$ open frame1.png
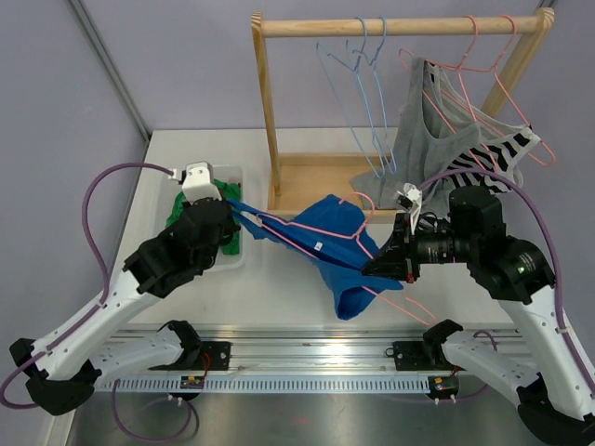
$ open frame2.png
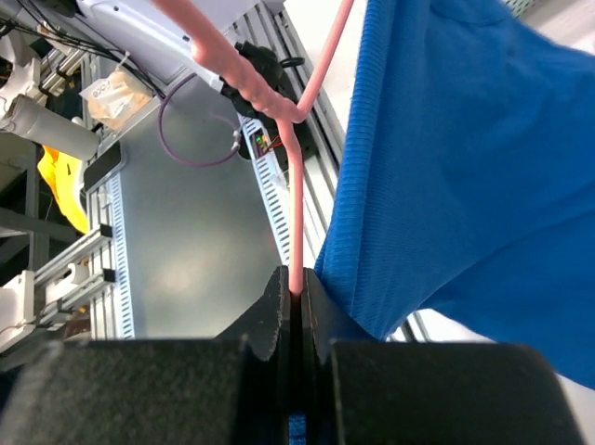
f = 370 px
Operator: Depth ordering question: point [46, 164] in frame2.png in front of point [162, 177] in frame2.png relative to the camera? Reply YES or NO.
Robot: NO.
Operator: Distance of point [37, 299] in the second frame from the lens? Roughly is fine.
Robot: Close to 34 inches.
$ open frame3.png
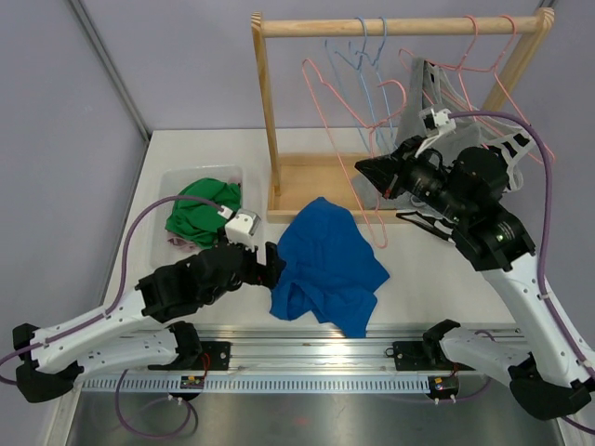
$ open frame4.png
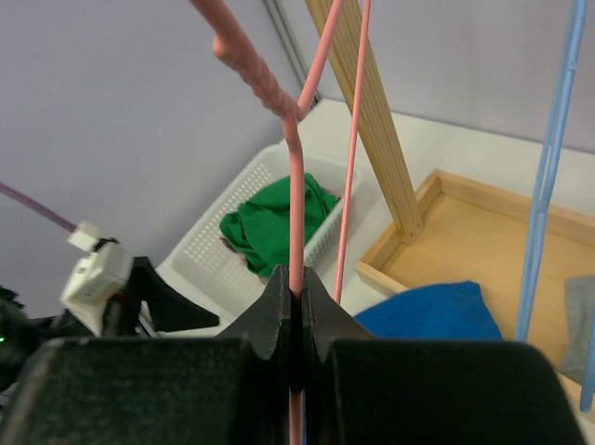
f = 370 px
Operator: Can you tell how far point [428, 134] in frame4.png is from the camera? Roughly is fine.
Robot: I'd estimate 31 inches.
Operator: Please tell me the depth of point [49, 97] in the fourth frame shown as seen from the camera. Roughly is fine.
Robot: It's roughly 25 inches from the lens.
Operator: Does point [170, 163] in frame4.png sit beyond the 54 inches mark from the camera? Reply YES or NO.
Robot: NO.
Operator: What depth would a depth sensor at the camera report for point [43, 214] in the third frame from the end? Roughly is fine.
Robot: About 96 inches from the camera.
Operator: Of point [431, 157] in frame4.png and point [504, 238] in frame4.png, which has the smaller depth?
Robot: Point [504, 238] in frame4.png is nearer the lens.
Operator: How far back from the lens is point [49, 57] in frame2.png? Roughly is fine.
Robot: 47 inches from the camera.
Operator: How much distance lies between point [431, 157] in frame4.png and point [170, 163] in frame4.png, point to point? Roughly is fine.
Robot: About 22 inches.
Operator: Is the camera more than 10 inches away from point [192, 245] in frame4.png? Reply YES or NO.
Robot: YES.
